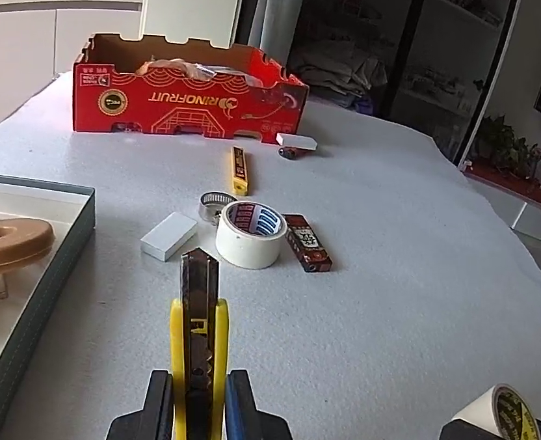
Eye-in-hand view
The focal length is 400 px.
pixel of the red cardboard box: (187, 99)
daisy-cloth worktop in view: NO.
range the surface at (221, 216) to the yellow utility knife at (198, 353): 20.2 centimetres.
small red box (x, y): (307, 243)
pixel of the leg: Not in the image.
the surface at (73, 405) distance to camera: 17.3 centimetres.
